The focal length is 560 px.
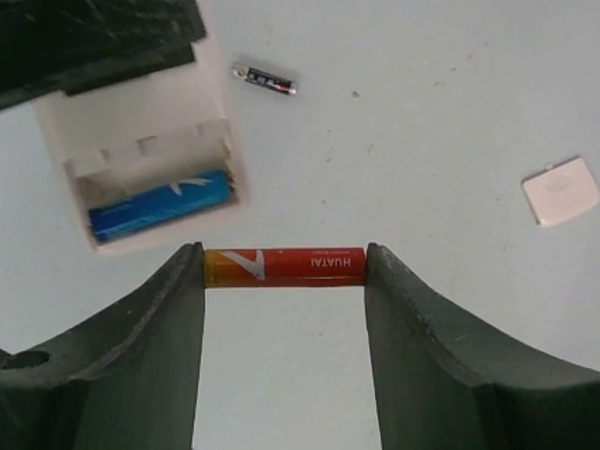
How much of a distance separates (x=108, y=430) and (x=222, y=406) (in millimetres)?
298

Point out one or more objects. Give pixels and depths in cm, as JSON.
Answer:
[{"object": "remote control", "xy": [136, 129], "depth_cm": 15.9}, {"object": "table", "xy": [469, 23], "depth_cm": 36.8}, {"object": "blue battery", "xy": [160, 204], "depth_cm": 16.9}, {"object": "red battery", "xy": [285, 266], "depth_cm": 14.0}, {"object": "dark grey battery", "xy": [262, 79], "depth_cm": 34.3}]

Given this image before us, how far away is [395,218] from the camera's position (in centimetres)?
36.5

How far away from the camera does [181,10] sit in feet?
0.467

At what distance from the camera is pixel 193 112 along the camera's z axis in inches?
6.41

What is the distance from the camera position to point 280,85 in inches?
13.56

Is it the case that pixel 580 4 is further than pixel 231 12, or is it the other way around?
pixel 580 4

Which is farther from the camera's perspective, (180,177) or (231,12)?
(231,12)

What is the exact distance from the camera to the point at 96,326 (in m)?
0.093

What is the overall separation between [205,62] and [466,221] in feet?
0.838

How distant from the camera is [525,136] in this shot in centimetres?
37.5

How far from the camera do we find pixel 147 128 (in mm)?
160

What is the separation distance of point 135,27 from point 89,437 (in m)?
0.106

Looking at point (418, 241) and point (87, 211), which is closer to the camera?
point (87, 211)

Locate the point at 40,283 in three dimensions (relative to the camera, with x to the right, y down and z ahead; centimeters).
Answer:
(-15.9, 3.6, 33.6)

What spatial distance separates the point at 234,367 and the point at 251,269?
9.00 inches

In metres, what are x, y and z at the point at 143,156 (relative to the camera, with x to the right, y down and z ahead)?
(-0.047, -0.021, 0.164)

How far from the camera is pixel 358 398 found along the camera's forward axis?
1.194 feet
